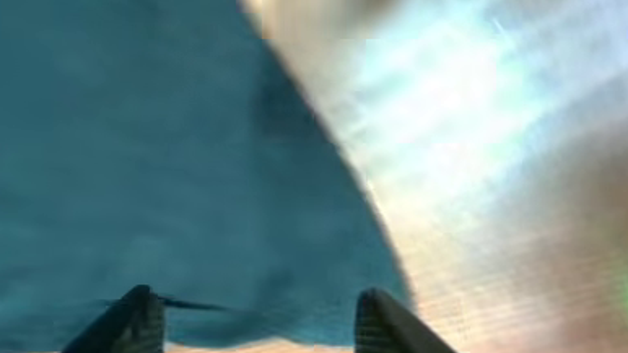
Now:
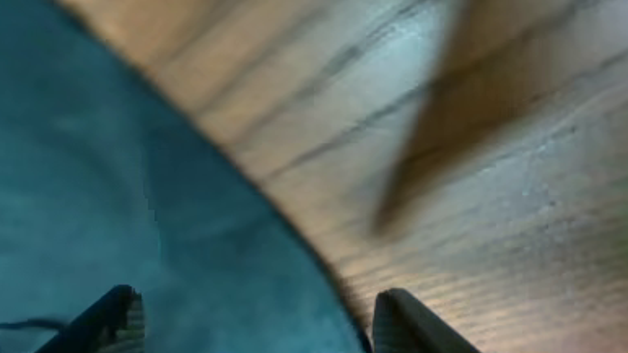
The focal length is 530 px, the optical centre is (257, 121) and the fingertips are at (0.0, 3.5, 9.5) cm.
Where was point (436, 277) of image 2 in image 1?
[467, 273]
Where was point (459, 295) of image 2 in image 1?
[480, 289]
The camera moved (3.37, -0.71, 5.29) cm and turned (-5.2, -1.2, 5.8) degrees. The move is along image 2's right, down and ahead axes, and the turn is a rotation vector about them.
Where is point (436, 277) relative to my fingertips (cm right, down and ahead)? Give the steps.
In image 1: (467, 273)
Lens distortion: small
Without the rotation = (467, 273) rotated by (5.2, 1.2, -5.8) degrees = (487, 201)
Disparity in y = 201 - 277 = -76 px
Pixels from centre = 201 - 121 = 80 px
Depth = (focal length · move down - pixels from centre · move ahead) / disparity = (530 · (-0.71) - 80 · 5.29) / (-76) = (-376.3 - 423.2) / (-76) = -799.5 / (-76) = 10.5 cm
Right of the camera = (x - centre x) · depth / focal length = (436 - 257) · 10.5 / 530 = 3.5 cm
Down from the camera = (y - centre y) · depth / focal length = (277 - 121) · 10.5 / 530 = 3.1 cm
From the fingertips = (right, down, depth) - fingertips = (3.5, 3.1, 10.5) - (0.0, 3.5, 9.5) = (3.5, -0.4, 1.0) cm
If I closed now, would that point be between the fingertips? maybe
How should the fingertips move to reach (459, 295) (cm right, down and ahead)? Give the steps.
In image 1: (480, 289)
Lens distortion: small
Without the rotation = (480, 289) rotated by (5.2, 1.2, -5.8) degrees = (501, 215)
Disparity in y = 215 - 295 = -80 px
Pixels from centre = 215 - 121 = 94 px
Depth = (focal length · move down - pixels from centre · move ahead) / disparity = (530 · (-0.71) - 94 · 5.29) / (-80) = (-376.3 - 497.26) / (-80) = -873.56 / (-80) = 10.9 cm
Right of the camera = (x - centre x) · depth / focal length = (459 - 257) · 10.9 / 530 = 4.2 cm
Down from the camera = (y - centre y) · depth / focal length = (295 - 121) · 10.9 / 530 = 3.6 cm
From the fingertips = (right, down, depth) - fingertips = (4.2, 3.6, 10.9) - (0.0, 3.5, 9.5) = (4.2, 0.1, 1.4) cm
If I closed now, would that point be between the fingertips? maybe
